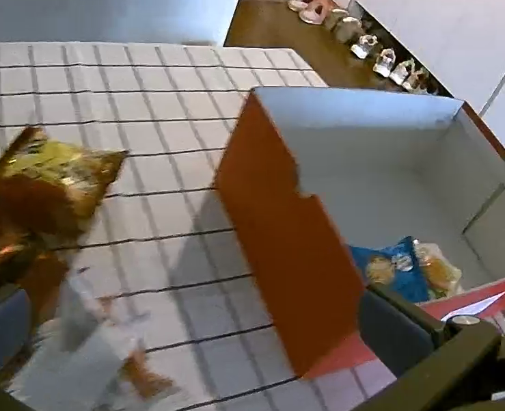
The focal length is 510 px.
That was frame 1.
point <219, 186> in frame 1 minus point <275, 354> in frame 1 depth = 89 mm
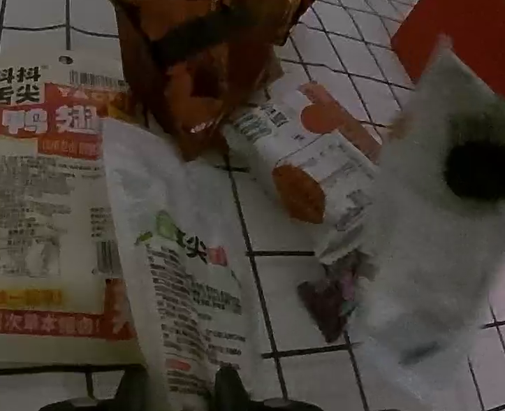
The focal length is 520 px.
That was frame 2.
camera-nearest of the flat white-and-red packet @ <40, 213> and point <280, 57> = the flat white-and-red packet @ <40, 213>
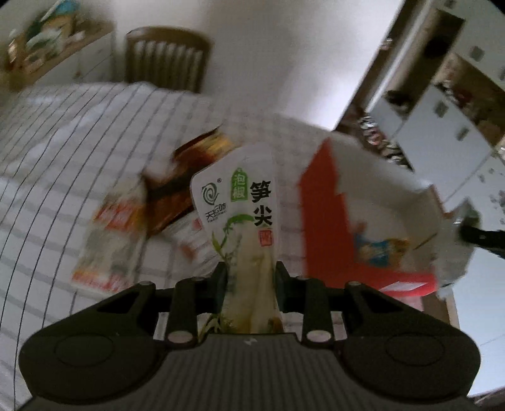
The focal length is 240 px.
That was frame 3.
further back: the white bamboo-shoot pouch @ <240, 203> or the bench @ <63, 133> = the bench
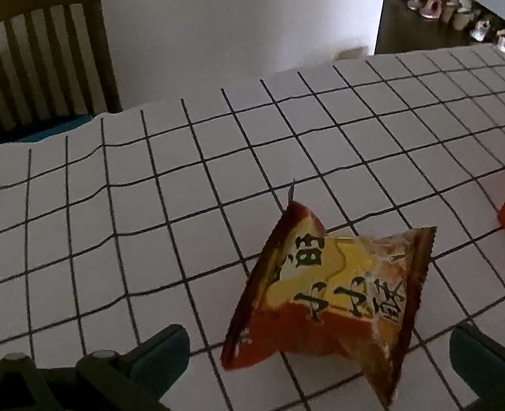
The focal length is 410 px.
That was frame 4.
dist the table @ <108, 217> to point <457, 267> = 249 mm
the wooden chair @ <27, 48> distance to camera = 784 mm
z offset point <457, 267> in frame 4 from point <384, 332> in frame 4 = 78 mm
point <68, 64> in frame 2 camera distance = 249 mm
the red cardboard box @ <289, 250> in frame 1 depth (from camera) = 376 mm
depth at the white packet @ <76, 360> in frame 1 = 250 mm
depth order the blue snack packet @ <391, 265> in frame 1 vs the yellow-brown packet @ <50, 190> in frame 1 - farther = the blue snack packet
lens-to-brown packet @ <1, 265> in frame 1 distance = 290 mm
